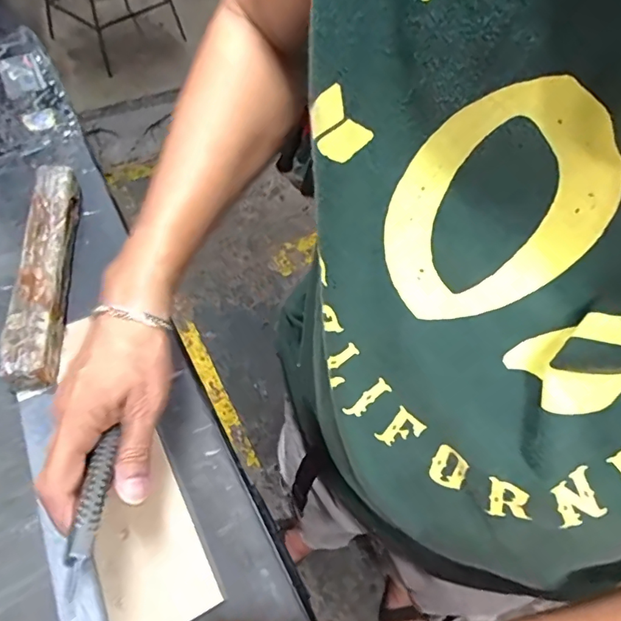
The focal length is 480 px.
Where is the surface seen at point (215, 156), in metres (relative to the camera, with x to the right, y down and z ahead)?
(-0.067, -0.108, 0.336)

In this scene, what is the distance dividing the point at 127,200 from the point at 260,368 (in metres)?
0.89

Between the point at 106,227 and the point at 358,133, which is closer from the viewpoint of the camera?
the point at 358,133

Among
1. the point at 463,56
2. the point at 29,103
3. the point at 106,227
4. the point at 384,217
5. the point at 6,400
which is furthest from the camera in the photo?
the point at 29,103

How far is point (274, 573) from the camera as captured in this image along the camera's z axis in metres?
0.35

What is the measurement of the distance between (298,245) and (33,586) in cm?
143.3

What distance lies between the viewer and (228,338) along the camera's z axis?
146.8 cm

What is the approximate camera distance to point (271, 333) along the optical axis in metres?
1.49

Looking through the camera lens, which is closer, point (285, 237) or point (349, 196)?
point (349, 196)

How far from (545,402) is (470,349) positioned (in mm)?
38

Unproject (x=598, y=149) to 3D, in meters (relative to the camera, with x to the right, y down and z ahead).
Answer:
(0.100, -0.056, 0.172)

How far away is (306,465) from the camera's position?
17.74 inches

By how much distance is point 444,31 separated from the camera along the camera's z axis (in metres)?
0.18

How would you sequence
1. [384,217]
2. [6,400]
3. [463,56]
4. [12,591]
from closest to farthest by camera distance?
[463,56]
[384,217]
[12,591]
[6,400]

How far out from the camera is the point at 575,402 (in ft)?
0.67

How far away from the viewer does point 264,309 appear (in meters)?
1.54

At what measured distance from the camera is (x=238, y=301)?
5.016ft

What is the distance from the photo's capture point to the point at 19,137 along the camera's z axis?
629mm

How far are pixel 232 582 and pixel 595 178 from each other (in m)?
0.33

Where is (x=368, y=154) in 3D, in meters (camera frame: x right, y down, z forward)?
(0.026, -0.070, 0.217)

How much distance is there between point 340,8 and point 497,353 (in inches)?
6.17

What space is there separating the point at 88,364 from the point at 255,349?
115.9 cm

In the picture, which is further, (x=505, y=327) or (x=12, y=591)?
(x=12, y=591)
